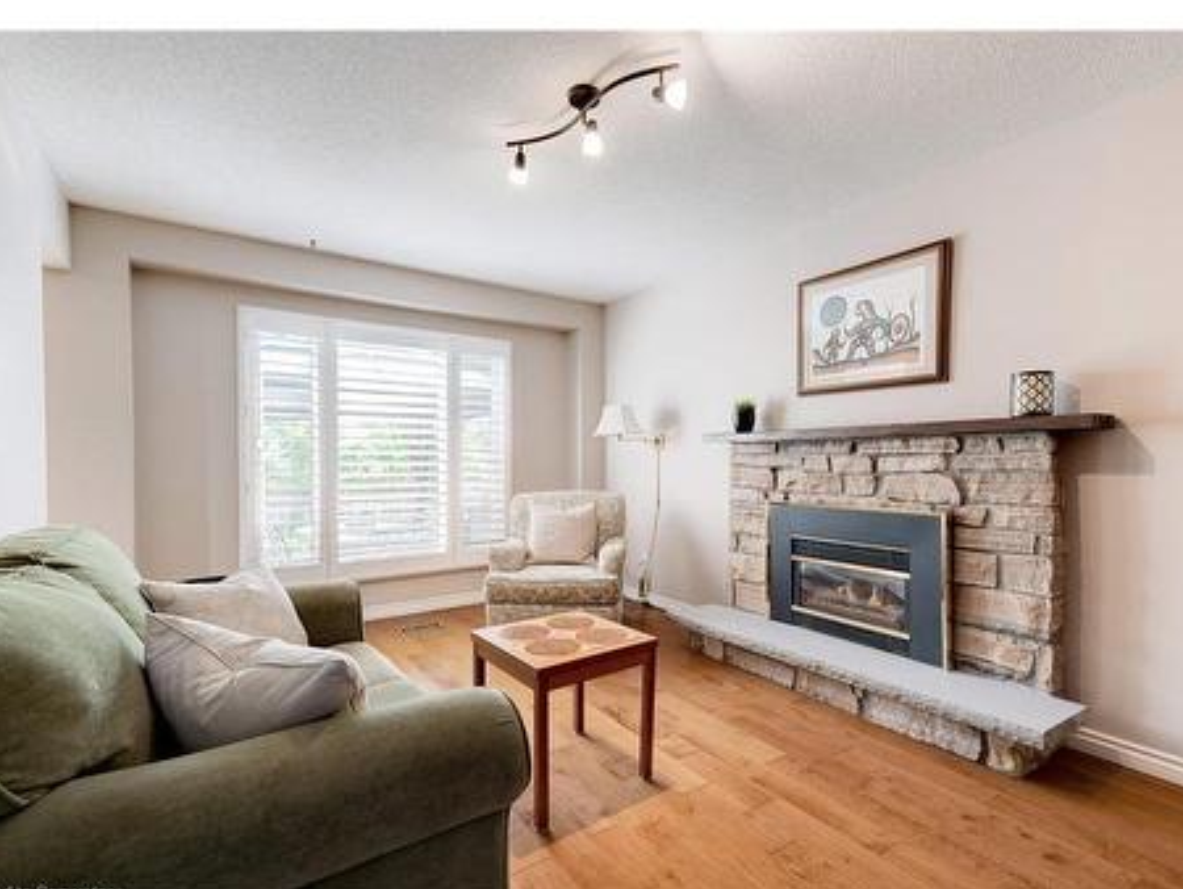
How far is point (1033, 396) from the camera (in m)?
2.150
